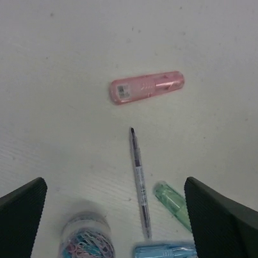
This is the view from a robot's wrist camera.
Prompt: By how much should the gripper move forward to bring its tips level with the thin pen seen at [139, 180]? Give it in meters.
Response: The along-axis distance from the fingertips to the thin pen seen at [139, 180] works out to 0.093m.

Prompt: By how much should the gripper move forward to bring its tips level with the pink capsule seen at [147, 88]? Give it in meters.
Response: The along-axis distance from the fingertips to the pink capsule seen at [147, 88] works out to 0.159m.

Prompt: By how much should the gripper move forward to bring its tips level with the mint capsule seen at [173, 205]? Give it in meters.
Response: The along-axis distance from the fingertips to the mint capsule seen at [173, 205] works out to 0.075m.

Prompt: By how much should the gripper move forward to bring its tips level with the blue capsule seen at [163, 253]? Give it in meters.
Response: The along-axis distance from the fingertips to the blue capsule seen at [163, 253] works out to 0.033m.

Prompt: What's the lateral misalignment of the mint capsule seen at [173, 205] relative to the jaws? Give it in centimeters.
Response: The TCP must translate sideways to align with the mint capsule seen at [173, 205], by 6.6cm right.

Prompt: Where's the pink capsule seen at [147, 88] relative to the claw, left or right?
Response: In the photo, the pink capsule seen at [147, 88] is found to the right of the gripper.

